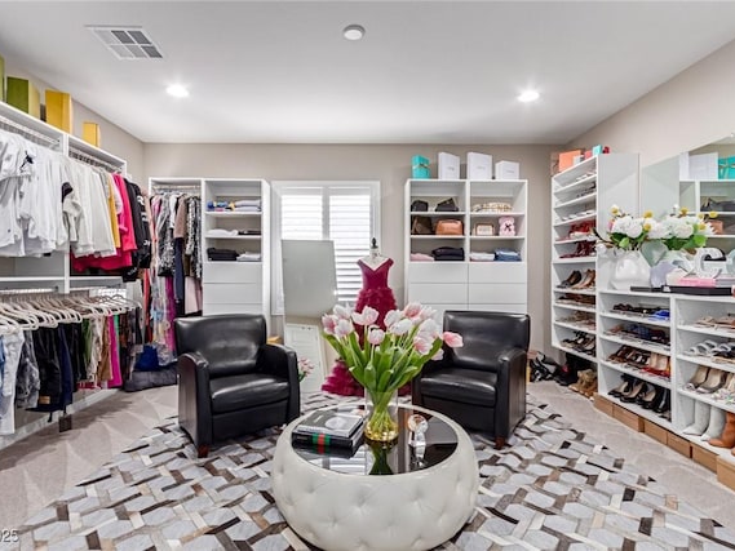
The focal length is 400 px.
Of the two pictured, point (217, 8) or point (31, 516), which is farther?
point (217, 8)

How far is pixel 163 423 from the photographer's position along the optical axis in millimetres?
3171

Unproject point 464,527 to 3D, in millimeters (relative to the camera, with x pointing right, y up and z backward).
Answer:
(452, -1178, -1900)

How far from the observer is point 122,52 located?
281cm

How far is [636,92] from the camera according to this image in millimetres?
3566

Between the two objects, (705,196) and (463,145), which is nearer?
(705,196)

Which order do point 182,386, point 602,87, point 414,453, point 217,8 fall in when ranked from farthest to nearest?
1. point 602,87
2. point 182,386
3. point 217,8
4. point 414,453

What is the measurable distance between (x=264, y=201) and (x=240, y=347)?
6.31 feet

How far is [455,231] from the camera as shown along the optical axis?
455 cm

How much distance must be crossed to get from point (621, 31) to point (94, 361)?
4.34 m

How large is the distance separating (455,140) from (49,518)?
4.75 metres

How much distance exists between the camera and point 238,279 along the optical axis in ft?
14.4

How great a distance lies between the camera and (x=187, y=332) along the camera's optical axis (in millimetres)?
3032

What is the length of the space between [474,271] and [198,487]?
3.38m

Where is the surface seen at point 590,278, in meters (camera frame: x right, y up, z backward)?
(2.20, -0.03, -4.02)

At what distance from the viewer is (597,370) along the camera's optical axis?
385 centimetres

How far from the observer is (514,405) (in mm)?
2821

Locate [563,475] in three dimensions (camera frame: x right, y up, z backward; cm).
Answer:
(115, -117, -239)

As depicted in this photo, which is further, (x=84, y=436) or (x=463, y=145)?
(x=463, y=145)

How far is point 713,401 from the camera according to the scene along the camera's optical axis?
2.49 metres

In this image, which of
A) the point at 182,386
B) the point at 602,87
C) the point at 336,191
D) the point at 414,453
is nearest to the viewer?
the point at 414,453

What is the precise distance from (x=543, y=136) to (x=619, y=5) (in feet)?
7.85

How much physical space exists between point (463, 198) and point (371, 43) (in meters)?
2.37
